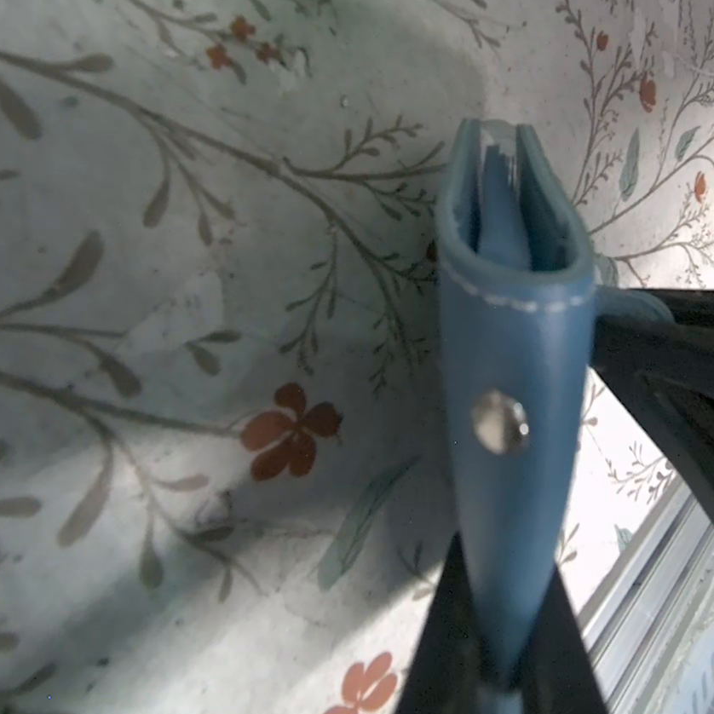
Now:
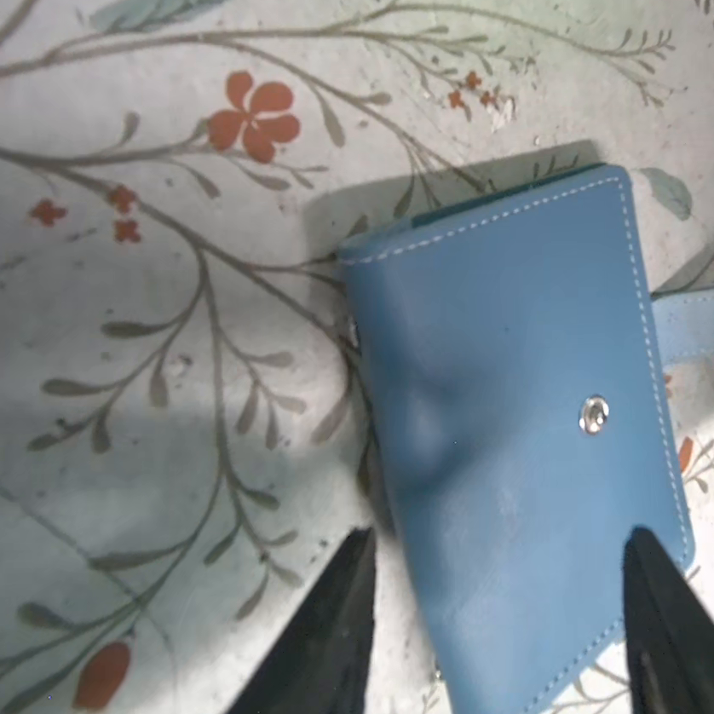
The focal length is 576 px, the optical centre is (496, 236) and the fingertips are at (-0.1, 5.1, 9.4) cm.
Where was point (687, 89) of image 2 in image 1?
[525, 25]
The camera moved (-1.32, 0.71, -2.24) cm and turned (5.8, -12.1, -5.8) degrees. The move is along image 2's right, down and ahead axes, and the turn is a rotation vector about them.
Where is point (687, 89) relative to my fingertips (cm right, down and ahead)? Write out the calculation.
Match in image 1: (525, 25)
Lens distortion: small
Corrected for the turn = (525, 25) rotated by (-5.8, 12.1, 5.8) degrees = (666, 93)
Disparity in x = 666 − 687 = -21 px
Pixels from centre = 666 − 496 = 170 px
Depth = (focal length × move right − pixels from centre × move ahead) / disparity = (576 × (-1.32) − 170 × (-2.24)) / (-21) = (-760.32 − (-380.8)) / (-21) = -379.52 / (-21) = 18.1 cm
Right of the camera ≈ 6.0 cm
Down from the camera ≈ -4.3 cm
Offset = (right, down, depth) − fingertips = (6.0, -4.3, 18.1) − (-0.1, 5.1, 9.4) = (6.1, -9.4, 8.7) cm
Is that point where the fingertips would close? no
